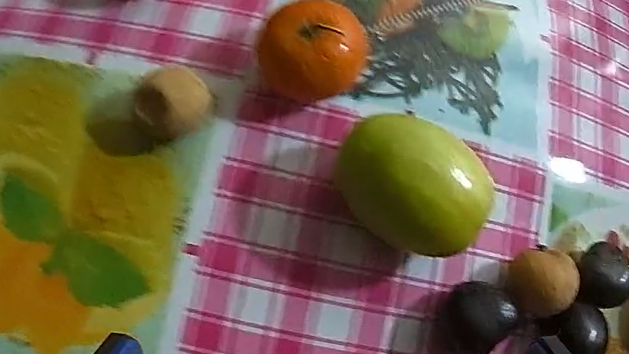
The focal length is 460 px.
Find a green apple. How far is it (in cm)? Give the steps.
Pixel: (416, 184)
Edge pixels: (345, 139), (480, 228)
Size in the image = √((480 − 345)² + (228 − 139)²) = 162 px
Physical size ≈ 4.8 cm
Distance = focal length × physical size / size in the image = 460 × 4.8 / 162 = 13.6 cm
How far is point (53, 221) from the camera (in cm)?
14.1
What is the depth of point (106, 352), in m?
0.096
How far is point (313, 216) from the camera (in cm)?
15.6
